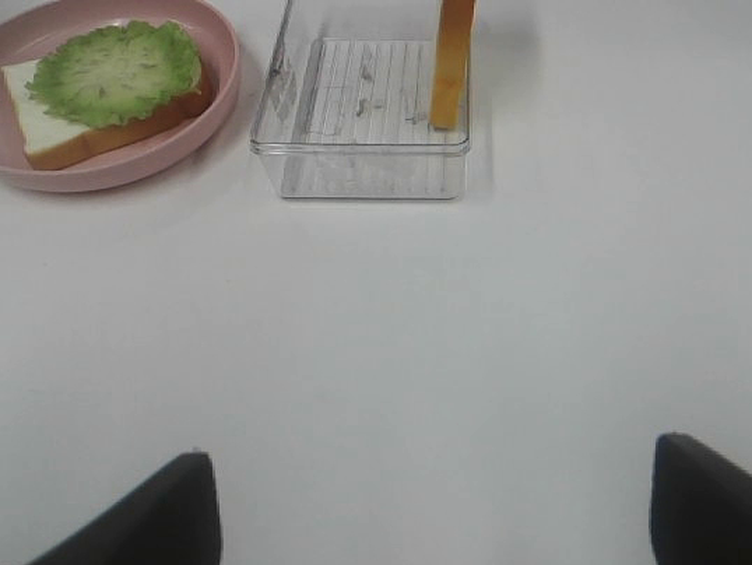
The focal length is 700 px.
Determine the vertical component, in the gripper camera image, of the sandwich near (119,84)'s offset from the gripper's pointing line. (in cm) Tell me briefly.
4.6 cm up.
Hey, is the cheese near (450,73) within 20 cm of your fingertips right now? Write 1 for yes and 0 for no.
0
My fingers vs the sandwich near (119,84): how far apart, left to right? (in cm) Tell me briefly.
19.6 cm to the left, more or less.
What's the distance to the sandwich near (119,84) from the camera position? (in cm) Tell me briefly.
47.1 cm from the camera.
